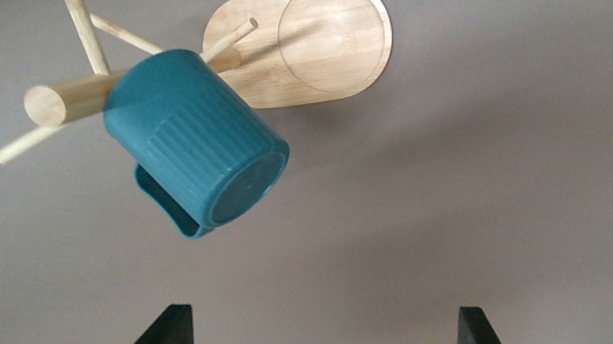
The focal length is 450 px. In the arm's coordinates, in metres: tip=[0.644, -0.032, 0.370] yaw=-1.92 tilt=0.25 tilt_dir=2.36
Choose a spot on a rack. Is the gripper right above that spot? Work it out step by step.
Rack: at (319, 37)
Going straight down, the gripper lands at: (381, 98)
Error right in the image ≈ -0.069 m
Error up in the image ≈ 0.069 m
Image right, in the arm's axes = (cos(yaw), sin(yaw)) = (cos(-1.92), sin(-1.92)) = (-0.342, -0.940)
Image up, in the arm's axes = (-sin(yaw), cos(yaw)) = (0.940, -0.342)
Move = error right · image right + error up · image up = -0.069 · (-0.342, -0.940) + 0.069 · (0.940, -0.342) = (0.088, 0.041) m
Goal = tip + move = (0.644, -0.032) + (0.088, 0.041) = (0.732, 0.009) m
Length of the move = √(0.088² + 0.041²) = 0.097 m
Lined up (within 0.02 m)? 0.097 ≥ 0.02, so no
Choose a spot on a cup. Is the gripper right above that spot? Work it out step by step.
Cup: at (202, 147)
Going straight down, the gripper lands at: (381, 98)
Error right in the image ≈ -0.093 m
Error up in the image ≈ 0.026 m (measured parallel to the ground, though from here the point appears below the landing spot)
Image right, in the arm's axes = (cos(yaw), sin(yaw)) = (cos(-1.92), sin(-1.92)) = (-0.342, -0.940)
Image up, in the arm's axes = (-sin(yaw), cos(yaw)) = (0.940, -0.342)
Move = error right · image right + error up · image up = -0.093 · (-0.342, -0.940) + 0.026 · (0.940, -0.342) = (0.056, 0.079) m
Goal = tip + move = (0.644, -0.032) + (0.056, 0.079) = (0.700, 0.047) m
Length of the move = √(0.056² + 0.079²) = 0.097 m
Lined up (within 0.02 m)? 0.097 ≥ 0.02, so no
